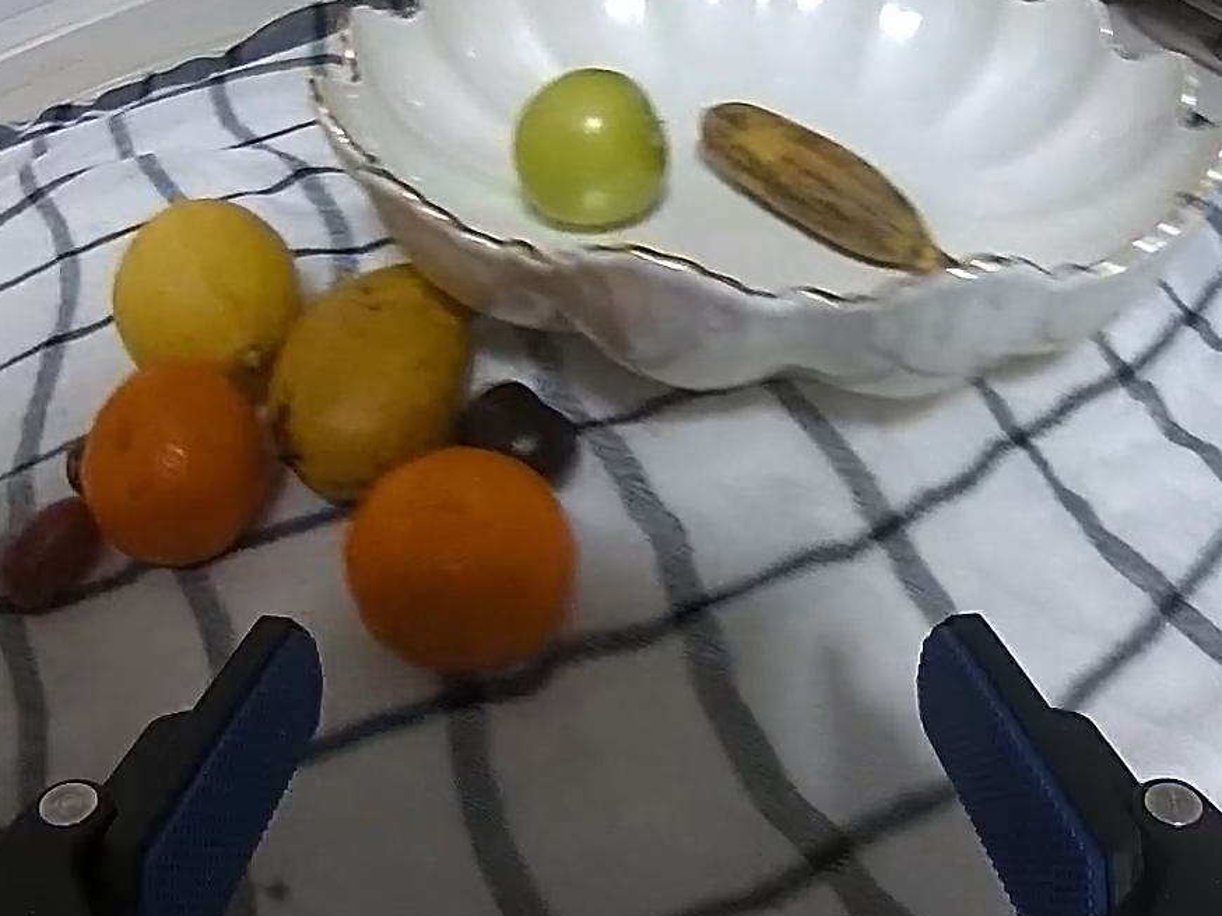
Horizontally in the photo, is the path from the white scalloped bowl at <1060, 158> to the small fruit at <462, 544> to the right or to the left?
Left
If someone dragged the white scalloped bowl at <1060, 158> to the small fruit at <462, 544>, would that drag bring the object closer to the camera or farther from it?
Closer
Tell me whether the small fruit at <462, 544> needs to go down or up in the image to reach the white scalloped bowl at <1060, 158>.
Up
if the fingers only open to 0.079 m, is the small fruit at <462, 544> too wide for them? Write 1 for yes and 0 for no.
0
